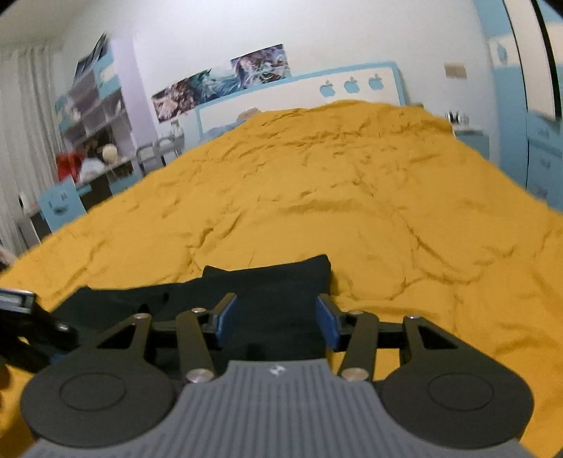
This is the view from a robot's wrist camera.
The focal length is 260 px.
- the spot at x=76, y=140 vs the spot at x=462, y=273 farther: The spot at x=76, y=140
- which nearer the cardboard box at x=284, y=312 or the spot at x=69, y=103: Not in frame
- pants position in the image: x=267, y=285
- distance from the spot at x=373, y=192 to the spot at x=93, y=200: 8 ft
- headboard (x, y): x=316, y=92
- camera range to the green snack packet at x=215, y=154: No green snack packet in view
